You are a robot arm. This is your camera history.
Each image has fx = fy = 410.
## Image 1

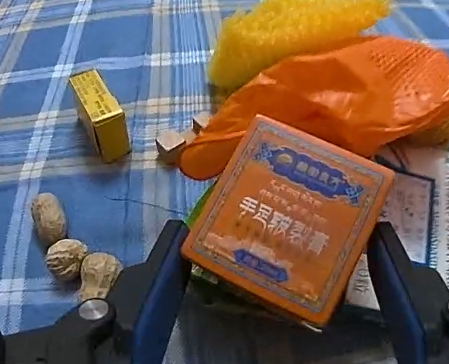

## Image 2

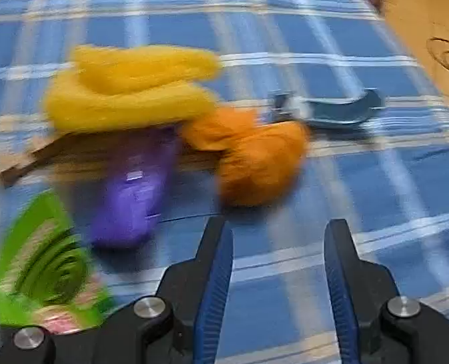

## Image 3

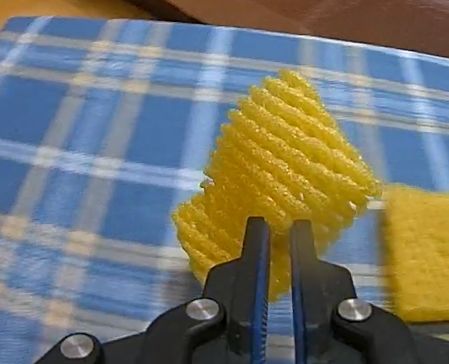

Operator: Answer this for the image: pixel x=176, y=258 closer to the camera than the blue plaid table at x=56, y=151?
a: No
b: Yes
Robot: b
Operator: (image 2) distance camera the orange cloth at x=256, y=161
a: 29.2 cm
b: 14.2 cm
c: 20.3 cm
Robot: c
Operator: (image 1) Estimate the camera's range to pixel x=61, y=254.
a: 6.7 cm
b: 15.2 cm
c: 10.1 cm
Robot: b
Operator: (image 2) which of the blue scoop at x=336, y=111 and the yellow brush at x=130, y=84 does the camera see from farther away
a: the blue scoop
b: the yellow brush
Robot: a
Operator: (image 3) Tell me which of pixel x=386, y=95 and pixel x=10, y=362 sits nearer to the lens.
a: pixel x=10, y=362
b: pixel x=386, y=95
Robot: a
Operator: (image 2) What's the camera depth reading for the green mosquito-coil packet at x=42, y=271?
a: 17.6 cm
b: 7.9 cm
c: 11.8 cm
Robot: a
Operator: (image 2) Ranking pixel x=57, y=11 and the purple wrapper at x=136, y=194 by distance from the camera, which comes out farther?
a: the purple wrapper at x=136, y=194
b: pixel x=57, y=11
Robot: b
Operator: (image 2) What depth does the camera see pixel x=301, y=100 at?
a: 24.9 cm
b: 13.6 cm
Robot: a
